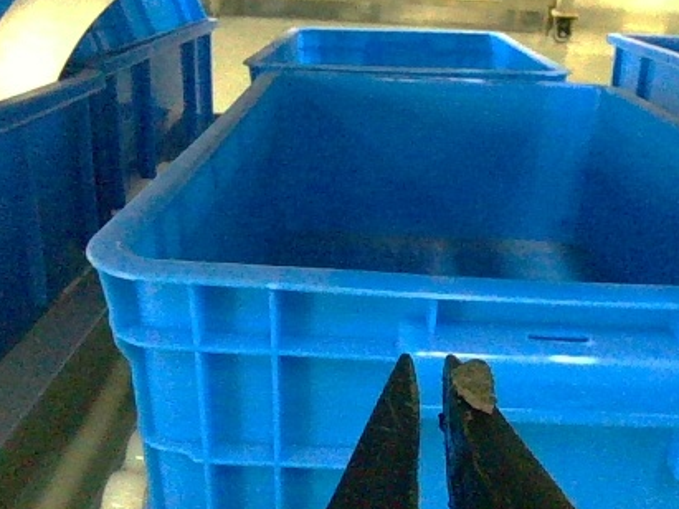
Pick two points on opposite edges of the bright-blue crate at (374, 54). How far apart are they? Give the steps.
Physical size: about 31.9 cm
Edge pixels: (258, 54), (541, 55)
Size in pixels = sqrt((541 - 258)^2 + (55 - 54)^2) = 283 px
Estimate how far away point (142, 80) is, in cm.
71.1
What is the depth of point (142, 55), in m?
0.69
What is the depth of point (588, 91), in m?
0.59
